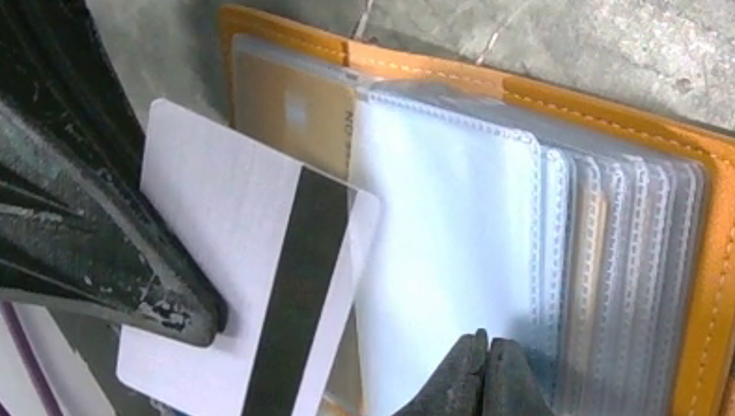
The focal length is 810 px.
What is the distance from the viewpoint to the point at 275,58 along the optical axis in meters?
0.203

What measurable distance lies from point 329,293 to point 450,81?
0.055 metres

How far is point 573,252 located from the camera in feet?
0.435

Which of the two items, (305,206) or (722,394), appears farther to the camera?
(305,206)

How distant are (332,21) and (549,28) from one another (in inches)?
2.71

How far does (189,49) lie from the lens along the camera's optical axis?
0.267 m

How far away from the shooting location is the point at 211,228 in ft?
0.630

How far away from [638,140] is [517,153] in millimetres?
22

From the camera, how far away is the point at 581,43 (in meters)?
0.146

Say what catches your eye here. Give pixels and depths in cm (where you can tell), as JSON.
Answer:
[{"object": "open card holder", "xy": [734, 241], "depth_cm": 12.4}, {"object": "white card", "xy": [249, 301], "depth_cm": 19.6}, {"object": "clear sleeves", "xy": [461, 249]}]

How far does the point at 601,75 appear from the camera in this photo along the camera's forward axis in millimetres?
143

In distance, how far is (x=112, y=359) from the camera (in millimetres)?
385

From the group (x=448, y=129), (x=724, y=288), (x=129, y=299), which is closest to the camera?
(x=724, y=288)

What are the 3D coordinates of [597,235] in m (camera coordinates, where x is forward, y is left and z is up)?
(0.130, -0.038, -0.005)

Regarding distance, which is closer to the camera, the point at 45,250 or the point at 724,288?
the point at 724,288

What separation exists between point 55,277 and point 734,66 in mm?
159

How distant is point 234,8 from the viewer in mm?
218

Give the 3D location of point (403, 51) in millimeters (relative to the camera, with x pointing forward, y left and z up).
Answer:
(186, -9, 35)
